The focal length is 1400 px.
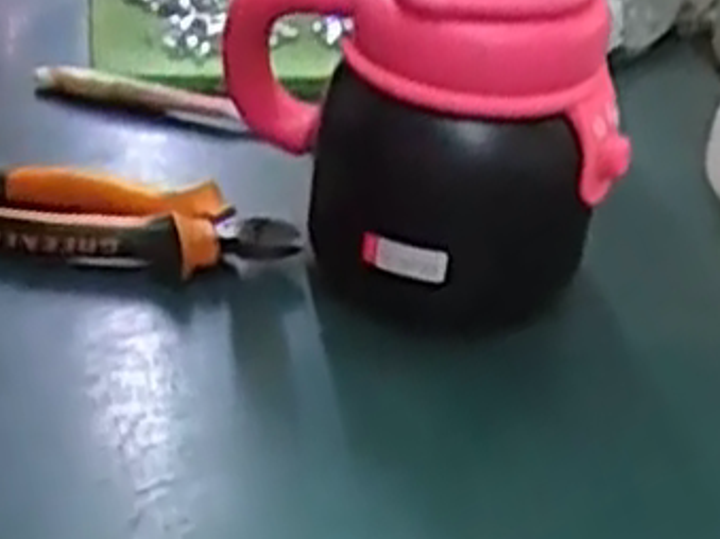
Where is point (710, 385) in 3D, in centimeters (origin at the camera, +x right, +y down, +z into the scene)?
(13.8, 4.6, 57.0)

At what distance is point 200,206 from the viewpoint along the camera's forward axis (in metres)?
0.619

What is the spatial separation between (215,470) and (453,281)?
0.134 metres

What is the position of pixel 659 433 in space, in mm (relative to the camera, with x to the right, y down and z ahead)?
(110, 61, 530)

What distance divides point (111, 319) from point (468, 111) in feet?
0.554

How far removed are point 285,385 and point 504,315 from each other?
0.104 m

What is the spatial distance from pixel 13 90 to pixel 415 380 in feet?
1.055

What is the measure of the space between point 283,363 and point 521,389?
0.095 metres

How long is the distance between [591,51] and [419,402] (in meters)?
0.151

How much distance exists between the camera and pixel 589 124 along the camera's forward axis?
555 millimetres

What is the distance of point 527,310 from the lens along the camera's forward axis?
596 millimetres

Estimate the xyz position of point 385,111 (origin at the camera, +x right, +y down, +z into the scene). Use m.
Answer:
(0.009, -0.062, 0.557)

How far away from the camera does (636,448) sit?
0.518 metres

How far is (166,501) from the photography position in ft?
1.601

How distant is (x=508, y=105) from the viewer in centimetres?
54.8

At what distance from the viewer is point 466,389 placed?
549mm

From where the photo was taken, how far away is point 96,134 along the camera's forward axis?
75.0cm

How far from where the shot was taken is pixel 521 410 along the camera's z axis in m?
0.531
